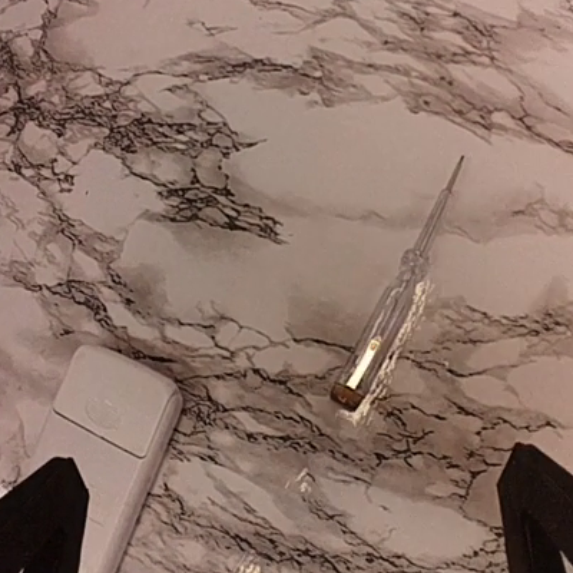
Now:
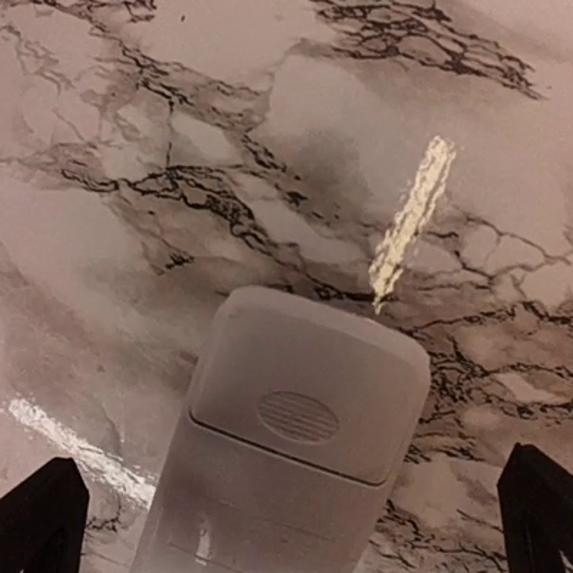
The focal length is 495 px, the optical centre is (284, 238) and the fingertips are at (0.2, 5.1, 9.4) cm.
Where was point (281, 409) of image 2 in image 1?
[96, 409]
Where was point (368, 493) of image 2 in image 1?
[136, 462]
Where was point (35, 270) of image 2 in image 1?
out of view
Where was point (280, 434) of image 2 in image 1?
[94, 423]
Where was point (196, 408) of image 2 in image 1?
[56, 405]
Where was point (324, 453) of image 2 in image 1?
[114, 435]
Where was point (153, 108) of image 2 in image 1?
[64, 246]
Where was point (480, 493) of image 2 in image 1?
[222, 488]
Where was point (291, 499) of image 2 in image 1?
[97, 461]
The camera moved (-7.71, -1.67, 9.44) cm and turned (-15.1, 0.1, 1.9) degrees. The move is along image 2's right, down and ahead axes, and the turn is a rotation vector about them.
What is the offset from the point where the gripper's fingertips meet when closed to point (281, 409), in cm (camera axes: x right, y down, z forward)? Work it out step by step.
In image 1: (96, 409)
Lens distortion: too large to triangulate
Depth ≈ 10.8 cm
Right of the camera ≈ -0.1 cm
Down from the camera ≈ 3.9 cm
From the fingertips = (right, down, depth) - fingertips = (-0.1, 3.9, 10.8) - (0.2, 5.1, 9.4) = (-0.3, -1.2, 1.4) cm
Would closing now pinch that exact spot? no
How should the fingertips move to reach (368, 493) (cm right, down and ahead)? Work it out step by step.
In image 1: (136, 462)
Lens distortion: too large to triangulate
Depth ≈ 10.3 cm
Right of the camera ≈ 2.0 cm
Down from the camera ≈ 5.9 cm
From the fingertips = (right, down, depth) - fingertips = (2.0, 5.9, 10.3) - (0.2, 5.1, 9.4) = (1.8, 0.8, 0.9) cm
Would closing now pinch that exact spot? maybe
